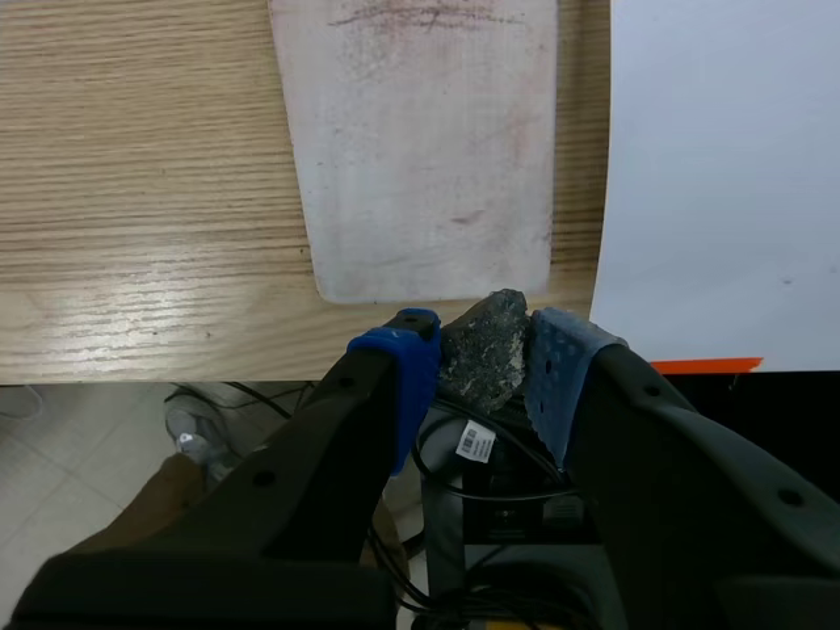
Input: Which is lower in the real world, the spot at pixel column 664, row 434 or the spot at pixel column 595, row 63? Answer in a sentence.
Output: The spot at pixel column 595, row 63 is lower.
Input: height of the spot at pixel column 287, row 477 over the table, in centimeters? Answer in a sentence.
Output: It's 8.5cm up.
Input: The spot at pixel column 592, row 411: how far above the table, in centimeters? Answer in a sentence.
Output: Its height is 4.8cm.
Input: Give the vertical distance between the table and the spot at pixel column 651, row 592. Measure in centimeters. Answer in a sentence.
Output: Its height is 7.9cm.
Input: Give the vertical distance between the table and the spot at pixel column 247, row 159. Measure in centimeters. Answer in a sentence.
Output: Its height is 0.0cm.
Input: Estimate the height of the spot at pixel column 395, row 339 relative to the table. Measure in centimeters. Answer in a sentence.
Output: Its height is 3.8cm.
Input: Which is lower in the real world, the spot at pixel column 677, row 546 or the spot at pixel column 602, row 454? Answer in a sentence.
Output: The spot at pixel column 602, row 454 is lower.
